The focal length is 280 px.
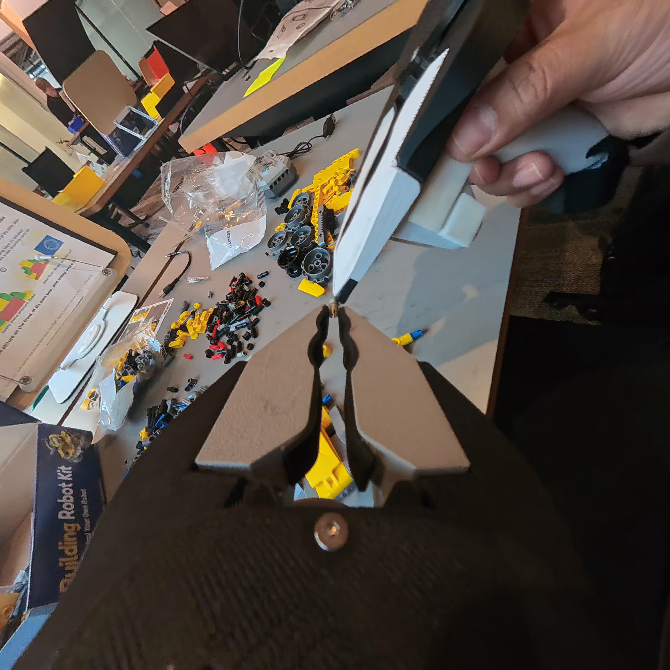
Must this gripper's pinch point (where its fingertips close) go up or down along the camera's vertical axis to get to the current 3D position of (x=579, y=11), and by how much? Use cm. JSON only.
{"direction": "up", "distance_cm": 10.1}

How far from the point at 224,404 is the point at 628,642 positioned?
25.9 cm

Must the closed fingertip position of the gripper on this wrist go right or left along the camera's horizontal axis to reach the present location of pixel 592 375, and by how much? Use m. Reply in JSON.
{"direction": "right", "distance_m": 0.206}

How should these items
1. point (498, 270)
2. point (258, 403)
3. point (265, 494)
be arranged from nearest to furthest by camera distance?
point (265, 494), point (258, 403), point (498, 270)

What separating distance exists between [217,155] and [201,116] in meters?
0.37

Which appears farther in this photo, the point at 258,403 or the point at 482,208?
the point at 482,208

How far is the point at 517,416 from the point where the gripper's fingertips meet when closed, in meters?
0.19

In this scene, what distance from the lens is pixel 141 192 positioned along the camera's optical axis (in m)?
1.61

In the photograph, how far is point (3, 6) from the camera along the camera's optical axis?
4.13 meters

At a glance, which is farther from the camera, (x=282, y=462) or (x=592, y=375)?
(x=592, y=375)

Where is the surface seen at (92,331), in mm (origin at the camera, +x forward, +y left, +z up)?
(557, 481, 7)

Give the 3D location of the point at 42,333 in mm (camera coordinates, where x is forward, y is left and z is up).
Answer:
(419, 436, 3)

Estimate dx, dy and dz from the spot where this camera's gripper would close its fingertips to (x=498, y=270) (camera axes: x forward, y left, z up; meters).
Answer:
(0.049, -0.117, 0.031)

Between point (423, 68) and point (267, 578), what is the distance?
17.9 cm

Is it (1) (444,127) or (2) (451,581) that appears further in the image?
(1) (444,127)

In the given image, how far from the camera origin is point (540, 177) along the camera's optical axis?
139 mm

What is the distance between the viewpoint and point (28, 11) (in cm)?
440.9

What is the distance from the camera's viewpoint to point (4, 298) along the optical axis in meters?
0.41

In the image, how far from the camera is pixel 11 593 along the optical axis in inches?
10.62

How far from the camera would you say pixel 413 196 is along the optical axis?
4.49 inches

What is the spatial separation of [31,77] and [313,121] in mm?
7594

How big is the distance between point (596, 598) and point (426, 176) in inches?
10.29

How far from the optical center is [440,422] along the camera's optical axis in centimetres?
7.4

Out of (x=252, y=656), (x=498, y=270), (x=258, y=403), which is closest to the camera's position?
(x=252, y=656)

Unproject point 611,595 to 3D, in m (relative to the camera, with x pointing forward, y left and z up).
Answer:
(0.168, -0.166, -0.156)

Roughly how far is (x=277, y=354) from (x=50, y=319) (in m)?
0.53

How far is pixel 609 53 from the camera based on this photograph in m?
0.10
